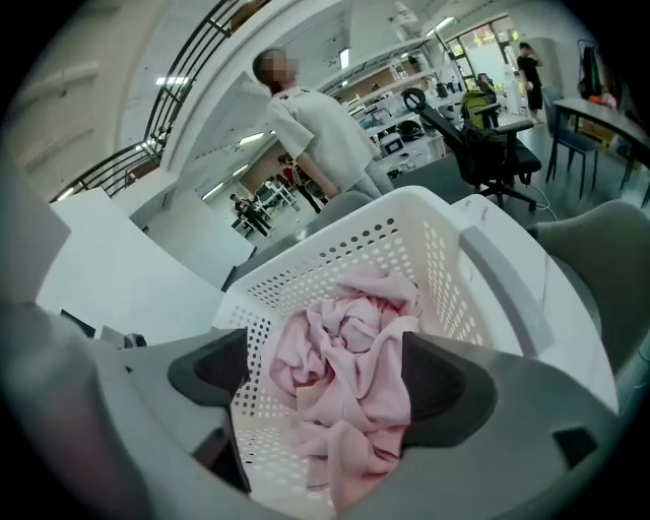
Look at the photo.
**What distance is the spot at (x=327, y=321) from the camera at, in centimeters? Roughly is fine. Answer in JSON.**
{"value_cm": 19}

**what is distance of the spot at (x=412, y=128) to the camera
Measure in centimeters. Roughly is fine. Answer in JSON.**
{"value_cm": 156}

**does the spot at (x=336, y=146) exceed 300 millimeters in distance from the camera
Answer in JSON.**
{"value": true}

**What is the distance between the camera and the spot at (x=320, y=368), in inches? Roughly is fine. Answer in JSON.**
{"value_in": 7}

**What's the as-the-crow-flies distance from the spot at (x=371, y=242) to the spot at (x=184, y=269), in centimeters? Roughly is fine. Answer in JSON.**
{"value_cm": 134}

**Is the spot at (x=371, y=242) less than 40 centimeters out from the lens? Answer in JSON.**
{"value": true}

